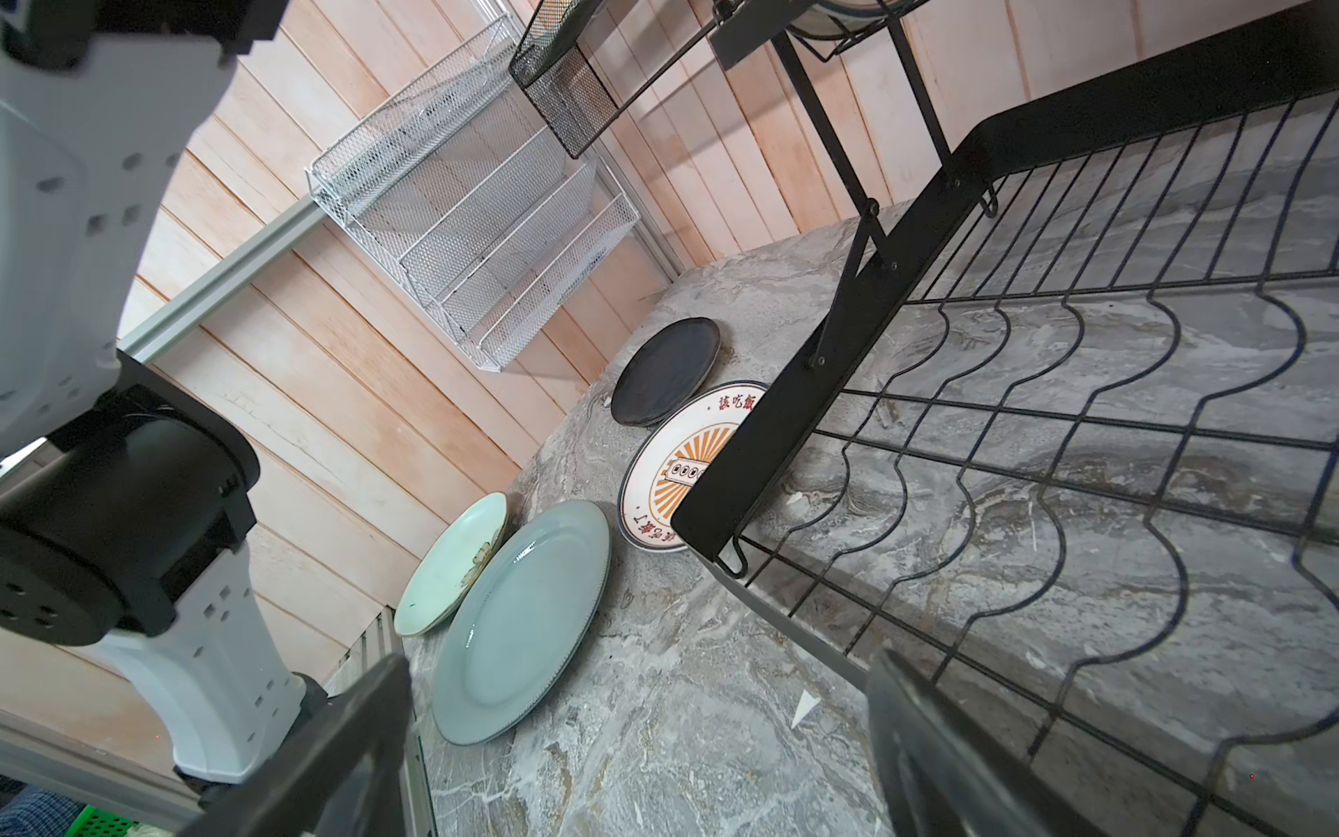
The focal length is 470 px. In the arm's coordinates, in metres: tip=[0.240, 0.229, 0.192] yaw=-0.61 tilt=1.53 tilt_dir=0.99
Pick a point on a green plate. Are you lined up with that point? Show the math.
Green plate: pixel (527, 608)
Spot straight below the gripper: below the picture
Offset right in the picture: about -0.259 m
Offset up in the picture: about 0.253 m
Picture right, in the arm's axes = (cos(yaw), sin(yaw)) = (cos(-0.61), sin(-0.61)) = (0.820, -0.573)
Picture up, in the arm's axes = (-sin(yaw), cos(yaw)) = (0.573, 0.820)
Move = offset right * picture right + offset up * picture up = -0.259 * (0.820, -0.573) + 0.253 * (0.573, 0.820) = (-0.067, 0.356) m
New position = tip + move = (0.240, 0.229) + (-0.067, 0.356) = (0.173, 0.585) m
Length of the move = sqrt((-0.067)^2 + 0.356^2) = 0.362 m
Lined up (within 0.02 m)? 0.362 >= 0.02, so no
